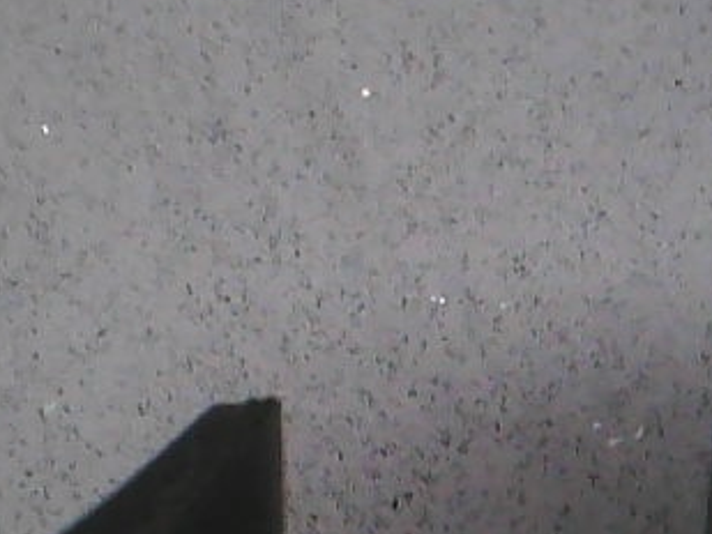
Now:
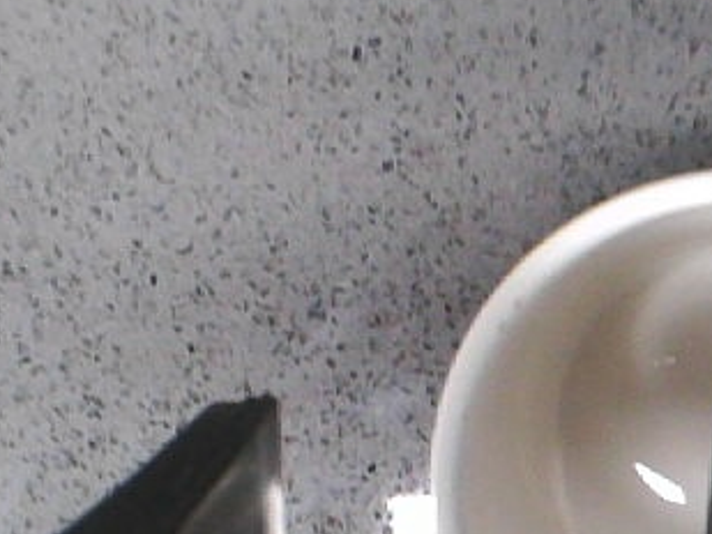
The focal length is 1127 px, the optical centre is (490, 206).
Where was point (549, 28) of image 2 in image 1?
[532, 492]
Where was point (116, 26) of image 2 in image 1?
hidden
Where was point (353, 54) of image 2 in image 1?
[392, 504]
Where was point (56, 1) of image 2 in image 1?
hidden
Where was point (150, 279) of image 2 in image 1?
out of view
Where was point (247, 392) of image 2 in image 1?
out of view
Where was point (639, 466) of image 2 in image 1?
out of view
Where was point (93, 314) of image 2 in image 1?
out of view
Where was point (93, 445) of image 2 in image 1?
out of view
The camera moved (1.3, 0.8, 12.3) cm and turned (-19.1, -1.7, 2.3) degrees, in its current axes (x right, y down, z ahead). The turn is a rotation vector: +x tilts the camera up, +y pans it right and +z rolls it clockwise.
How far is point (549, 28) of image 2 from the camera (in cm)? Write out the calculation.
Same point in image 1: (532, 492)
Lens distortion: small
With the camera's turn undone = (532, 492) rotated by (19.1, 1.7, -2.3) degrees = (568, 108)
Disparity in y = 108 - 28 = 80 px
Pixels from centre = 108 - 206 = -98 px
Depth = (focal length * move down - pixels from centre * move ahead) / disparity = (1127 * 0.8 - (-98) * 12.3) / 80 = (901.6 - (-1205.4)) / 80 = 2107 / 80 = 26.3 cm
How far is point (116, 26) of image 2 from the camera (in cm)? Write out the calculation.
Same point in image 1: hidden, so can't triangulate
Estimated depth ≈ 28.0 cm
